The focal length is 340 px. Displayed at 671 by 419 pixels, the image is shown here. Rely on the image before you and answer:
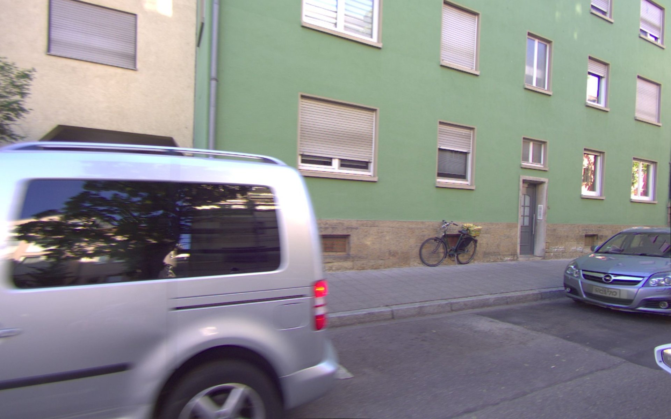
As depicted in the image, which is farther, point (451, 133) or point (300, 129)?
point (451, 133)

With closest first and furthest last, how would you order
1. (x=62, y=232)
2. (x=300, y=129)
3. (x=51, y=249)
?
(x=62, y=232) < (x=51, y=249) < (x=300, y=129)

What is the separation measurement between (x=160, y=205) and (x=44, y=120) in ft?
26.5

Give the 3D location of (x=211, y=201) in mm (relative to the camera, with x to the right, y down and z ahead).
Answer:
(-743, -60, 2018)

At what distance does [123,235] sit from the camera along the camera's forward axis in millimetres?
2195

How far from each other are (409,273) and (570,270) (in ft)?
9.77

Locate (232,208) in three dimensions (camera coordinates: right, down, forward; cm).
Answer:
(-66, -2, 214)

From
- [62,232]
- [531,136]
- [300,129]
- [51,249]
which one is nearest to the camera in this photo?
[62,232]

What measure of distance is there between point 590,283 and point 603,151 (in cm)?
896

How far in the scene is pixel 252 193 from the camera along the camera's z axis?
2.11 meters

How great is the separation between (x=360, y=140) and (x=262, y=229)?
613cm

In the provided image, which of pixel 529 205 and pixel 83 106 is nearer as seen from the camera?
pixel 83 106

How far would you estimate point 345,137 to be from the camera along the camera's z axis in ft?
25.4

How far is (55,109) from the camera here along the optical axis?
25.2 feet

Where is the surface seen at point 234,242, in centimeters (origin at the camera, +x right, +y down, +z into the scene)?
(-61, 18, 203)

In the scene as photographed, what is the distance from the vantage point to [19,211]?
5.65 ft

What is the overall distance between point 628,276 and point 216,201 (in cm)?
629

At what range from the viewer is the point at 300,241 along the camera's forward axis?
6.94 feet

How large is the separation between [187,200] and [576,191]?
1309cm

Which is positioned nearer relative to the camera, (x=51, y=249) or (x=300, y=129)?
(x=51, y=249)

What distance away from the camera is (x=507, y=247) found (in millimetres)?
10091

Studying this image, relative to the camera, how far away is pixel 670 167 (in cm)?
1433

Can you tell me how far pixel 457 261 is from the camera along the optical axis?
918 cm
